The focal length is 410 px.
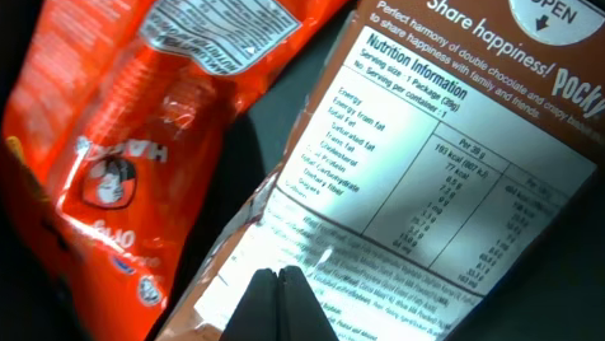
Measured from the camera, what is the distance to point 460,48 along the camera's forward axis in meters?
0.10

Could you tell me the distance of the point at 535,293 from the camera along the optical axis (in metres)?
0.14

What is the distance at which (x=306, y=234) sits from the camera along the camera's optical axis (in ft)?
0.38

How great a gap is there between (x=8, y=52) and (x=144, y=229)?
3.54 inches

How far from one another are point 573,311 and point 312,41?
0.390 feet

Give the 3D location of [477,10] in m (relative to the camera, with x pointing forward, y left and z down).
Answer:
(0.098, -0.041, -0.038)

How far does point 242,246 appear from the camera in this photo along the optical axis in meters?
0.12

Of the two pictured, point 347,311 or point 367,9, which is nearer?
point 367,9

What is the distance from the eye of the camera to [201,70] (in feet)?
0.41

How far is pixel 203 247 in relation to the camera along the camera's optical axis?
6.34 inches

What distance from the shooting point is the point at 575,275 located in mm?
135

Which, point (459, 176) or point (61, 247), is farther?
point (61, 247)

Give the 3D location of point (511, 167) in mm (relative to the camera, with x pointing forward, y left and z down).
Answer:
(110, -54, -1)

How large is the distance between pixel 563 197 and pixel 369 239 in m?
0.05

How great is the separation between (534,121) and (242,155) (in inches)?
3.66

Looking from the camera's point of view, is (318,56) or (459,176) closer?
(459,176)

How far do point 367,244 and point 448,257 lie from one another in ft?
0.07

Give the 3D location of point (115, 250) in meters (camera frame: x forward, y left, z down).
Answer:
(0.128, 0.060, 0.025)

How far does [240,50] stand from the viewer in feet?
0.40

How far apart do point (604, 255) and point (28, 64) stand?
19.9cm

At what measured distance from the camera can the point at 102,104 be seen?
0.397 ft
